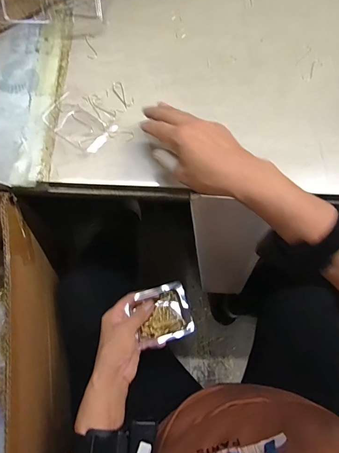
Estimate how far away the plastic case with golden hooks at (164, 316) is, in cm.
47.0
